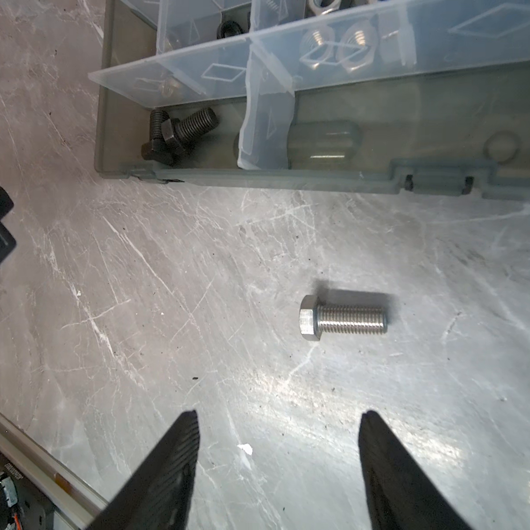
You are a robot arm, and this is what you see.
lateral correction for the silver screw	right
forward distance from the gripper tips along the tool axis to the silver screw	8 centimetres
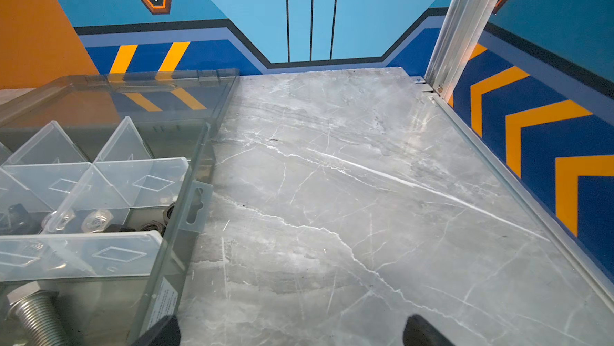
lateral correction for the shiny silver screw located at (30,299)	left
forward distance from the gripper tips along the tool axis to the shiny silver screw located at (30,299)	5 centimetres
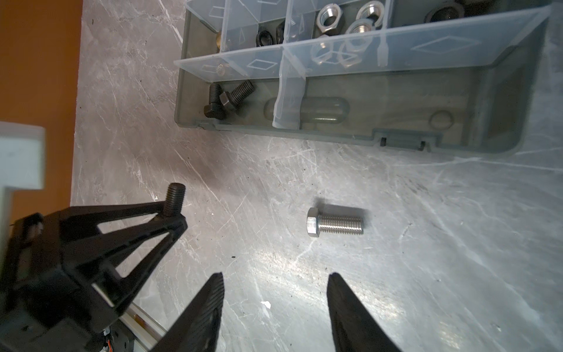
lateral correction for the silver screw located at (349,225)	right
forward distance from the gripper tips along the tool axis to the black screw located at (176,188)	10 centimetres
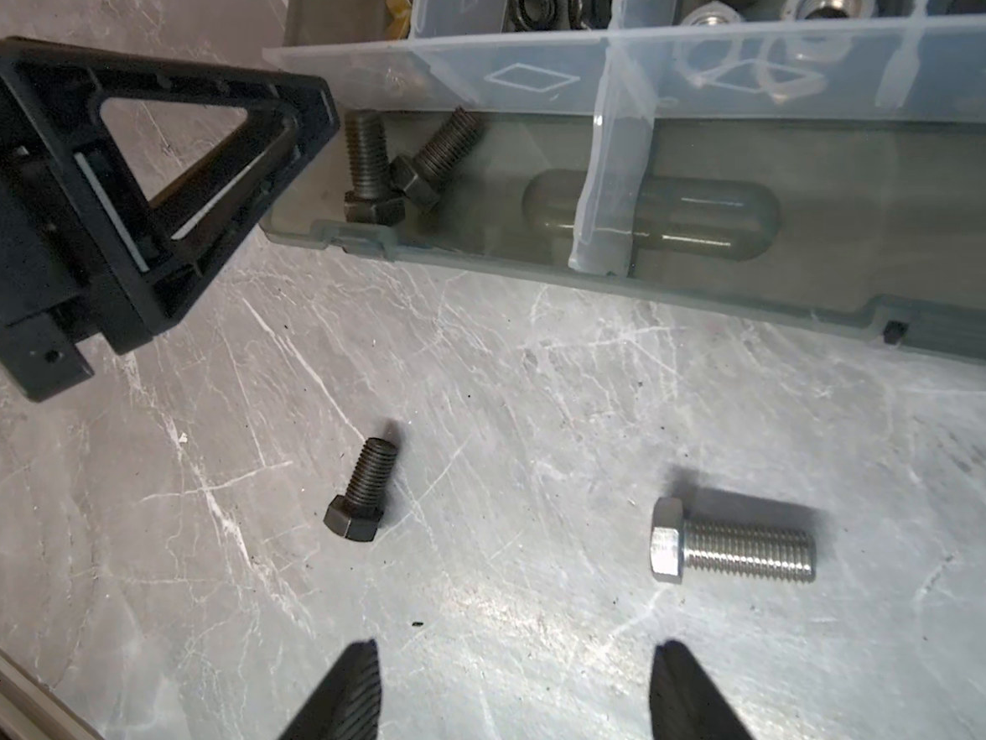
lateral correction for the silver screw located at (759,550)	right
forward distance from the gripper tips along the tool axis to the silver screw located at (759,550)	7 centimetres
